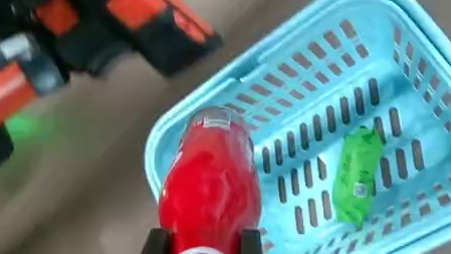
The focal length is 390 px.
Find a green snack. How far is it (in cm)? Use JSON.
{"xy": [355, 190], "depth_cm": 45.6}
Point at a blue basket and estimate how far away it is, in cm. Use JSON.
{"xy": [362, 58], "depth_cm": 48.7}
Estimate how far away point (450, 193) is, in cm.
36.1
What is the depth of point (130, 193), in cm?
67.2
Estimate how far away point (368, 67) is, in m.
0.505
